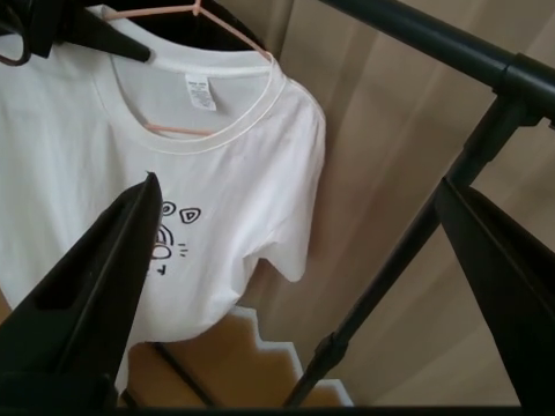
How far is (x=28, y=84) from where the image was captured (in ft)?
1.599

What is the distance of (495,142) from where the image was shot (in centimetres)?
25.4

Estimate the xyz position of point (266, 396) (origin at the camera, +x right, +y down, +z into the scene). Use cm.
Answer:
(-3.2, 57.3, 113.2)

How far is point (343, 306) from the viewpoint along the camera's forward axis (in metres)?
1.043

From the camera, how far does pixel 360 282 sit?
3.123ft

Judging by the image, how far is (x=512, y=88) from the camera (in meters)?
0.233

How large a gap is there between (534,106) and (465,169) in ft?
0.193

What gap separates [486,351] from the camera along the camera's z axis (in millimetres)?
837

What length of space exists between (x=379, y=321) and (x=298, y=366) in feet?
1.260

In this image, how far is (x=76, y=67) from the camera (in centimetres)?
48.3

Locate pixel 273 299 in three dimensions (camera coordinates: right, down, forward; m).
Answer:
(-0.012, 0.304, 1.243)

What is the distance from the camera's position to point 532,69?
0.225 metres

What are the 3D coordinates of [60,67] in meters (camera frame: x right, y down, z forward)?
(-0.284, -0.184, 0.481)

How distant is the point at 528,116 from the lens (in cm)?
23.5
